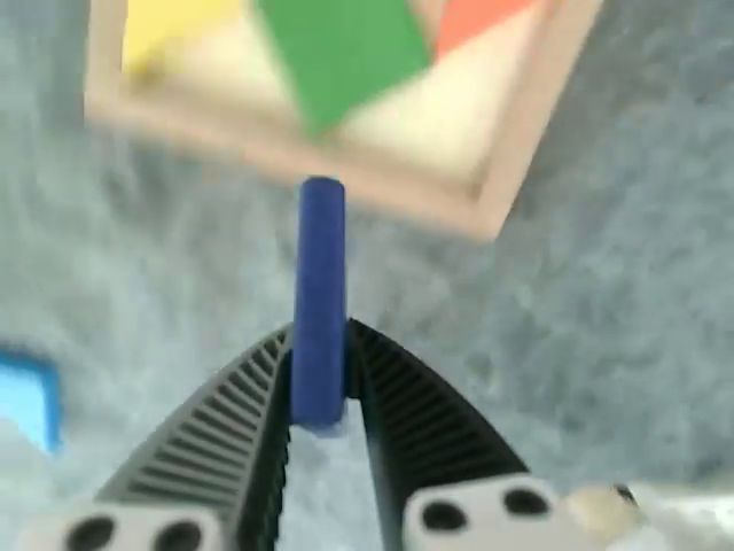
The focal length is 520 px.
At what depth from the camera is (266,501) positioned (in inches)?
3.31

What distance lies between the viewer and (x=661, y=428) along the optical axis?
0.18 m

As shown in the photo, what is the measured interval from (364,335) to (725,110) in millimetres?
115

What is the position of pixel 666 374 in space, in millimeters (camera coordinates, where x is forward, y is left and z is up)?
(169, -100, -34)

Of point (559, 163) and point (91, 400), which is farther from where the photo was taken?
point (91, 400)

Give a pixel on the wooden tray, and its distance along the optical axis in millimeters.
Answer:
(506, 172), 141 millimeters

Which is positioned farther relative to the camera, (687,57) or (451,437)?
(687,57)

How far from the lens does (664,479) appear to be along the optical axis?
0.18m

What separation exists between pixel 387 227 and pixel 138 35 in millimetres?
82

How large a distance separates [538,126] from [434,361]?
0.257 feet

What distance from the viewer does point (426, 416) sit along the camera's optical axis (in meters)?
0.10

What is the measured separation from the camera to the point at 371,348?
0.375ft

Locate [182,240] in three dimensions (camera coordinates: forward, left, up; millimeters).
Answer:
(161, 53, 9)

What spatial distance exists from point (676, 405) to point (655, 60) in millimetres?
110

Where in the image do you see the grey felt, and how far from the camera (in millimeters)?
(595, 346), 166 millimeters

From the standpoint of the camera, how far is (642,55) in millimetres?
134

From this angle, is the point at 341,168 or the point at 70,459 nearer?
the point at 341,168

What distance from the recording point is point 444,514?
74mm

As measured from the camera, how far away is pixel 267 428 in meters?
0.09
